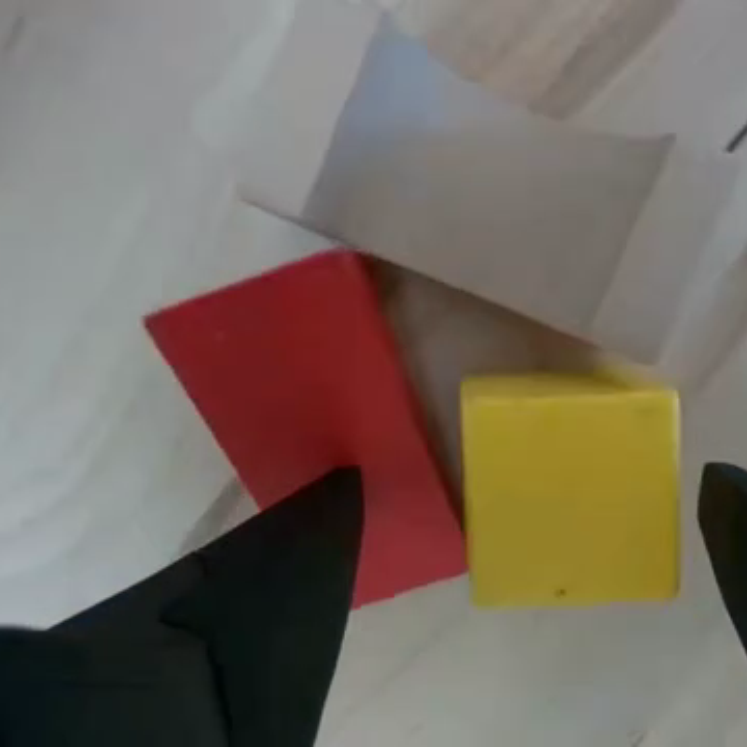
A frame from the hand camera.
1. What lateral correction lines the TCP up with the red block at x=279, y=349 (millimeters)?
left by 37 millimeters
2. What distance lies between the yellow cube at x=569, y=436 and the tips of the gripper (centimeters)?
2.3 centimeters
